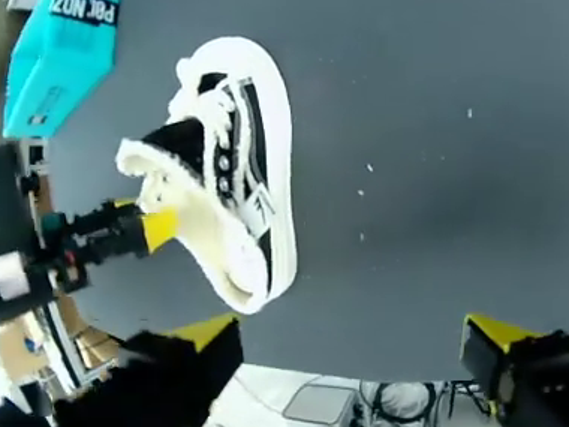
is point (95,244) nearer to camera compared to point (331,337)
Yes

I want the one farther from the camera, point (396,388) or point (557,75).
Point (396,388)

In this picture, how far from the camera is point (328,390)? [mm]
Approximately 1060 millimetres

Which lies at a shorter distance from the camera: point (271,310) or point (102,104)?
Point (271,310)

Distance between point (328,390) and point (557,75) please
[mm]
Approximately 1197 millimetres

